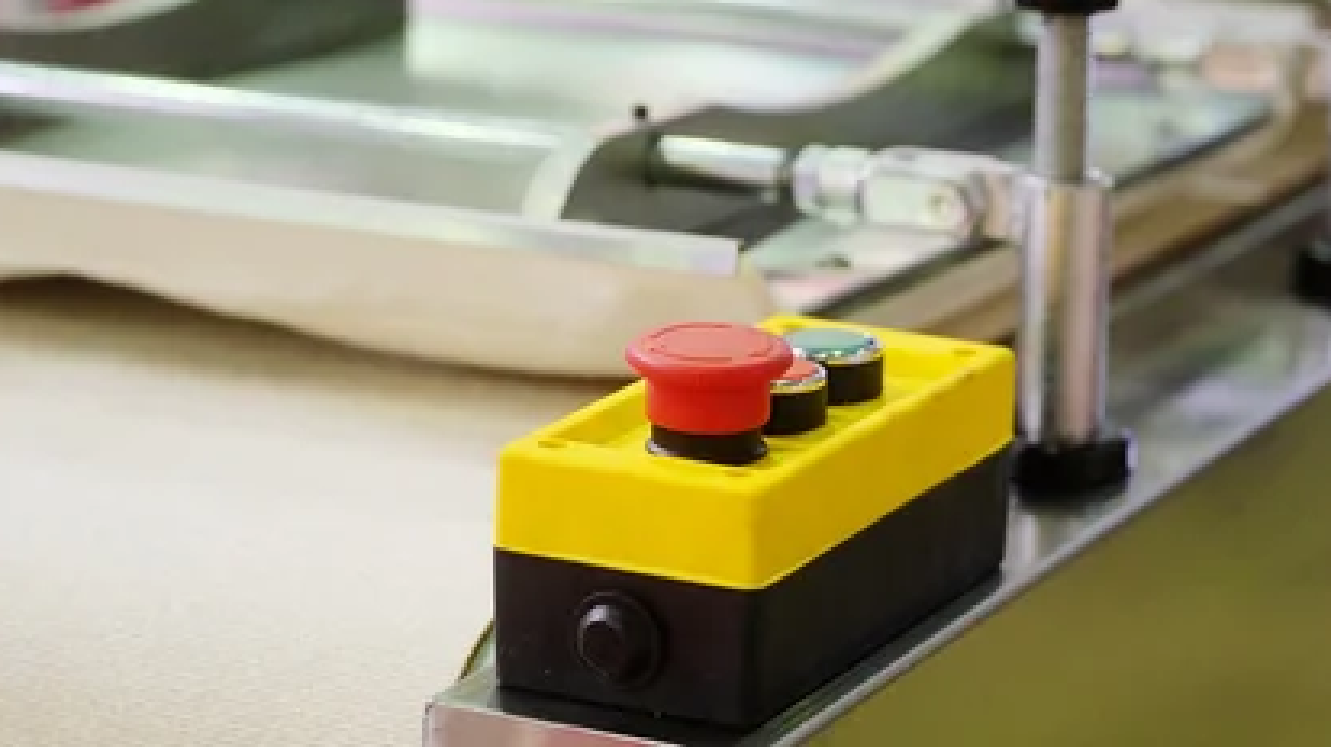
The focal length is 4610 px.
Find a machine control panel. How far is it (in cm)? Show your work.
Pixel: (752, 516)
Edges: (494, 626), (1010, 407)
Apparent size = sqrt((1010 - 494)^2 + (626 - 407)^2) = 561 px
Actual size ≈ 12.1 cm
Depth = focal length * actual size / apparent size = 4610 * 12.1 / 561 = 99.4 cm
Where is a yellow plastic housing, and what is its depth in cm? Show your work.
Pixel: (765, 497)
Edges: (494, 536), (1010, 413)
Apparent size = sqrt((1010 - 494)^2 + (536 - 413)^2) = 530 px
Actual size ≈ 11.4 cm
Depth = focal length * actual size / apparent size = 4610 * 11.4 / 530 = 99.2 cm
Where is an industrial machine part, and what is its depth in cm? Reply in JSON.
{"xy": [1061, 178], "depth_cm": 115.7}
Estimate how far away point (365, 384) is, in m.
1.240
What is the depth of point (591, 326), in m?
1.181
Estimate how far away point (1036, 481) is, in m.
1.178
